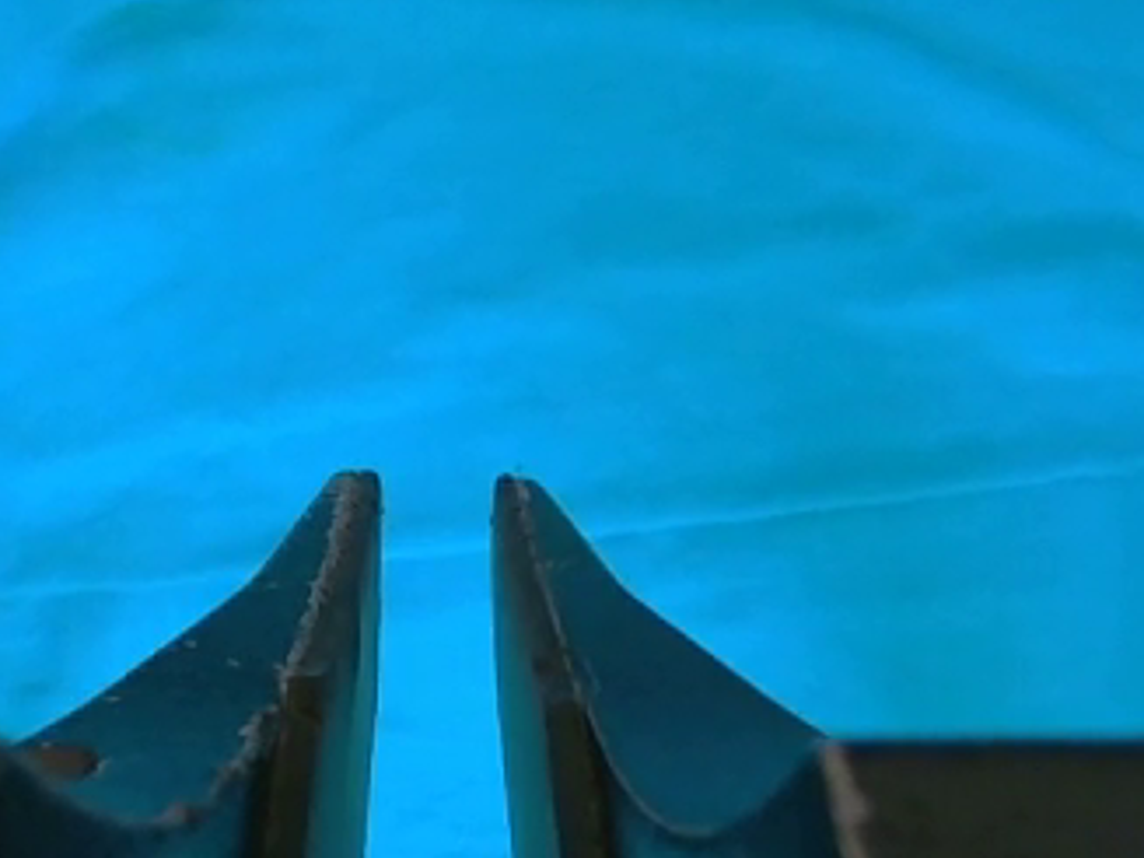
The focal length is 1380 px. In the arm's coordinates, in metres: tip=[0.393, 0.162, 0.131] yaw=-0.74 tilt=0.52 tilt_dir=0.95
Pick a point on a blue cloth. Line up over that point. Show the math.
Blue cloth: pixel (918, 124)
Spot straight below the gripper: (482, 223)
Gap right in the image ≈ 0.079 m
Gap up in the image ≈ 0.019 m
Image right, in the arm's axes = (cos(yaw), sin(yaw)) = (cos(-0.74), sin(-0.74)) = (0.738, -0.674)
Image up, in the arm's axes = (-sin(yaw), cos(yaw)) = (0.674, 0.738)
Move = gap right × image right + gap up × image up = 0.079 × (0.738, -0.674) + 0.019 × (0.674, 0.738) = (0.071, -0.039) m
Target = tip + move = (0.393, 0.162) + (0.071, -0.039) = (0.464, 0.123) m
Length of the move = √(0.071² + (-0.039)²) = 0.081 m
Lined up already (within 0.02 m)? 0.081 ≥ 0.02, so no
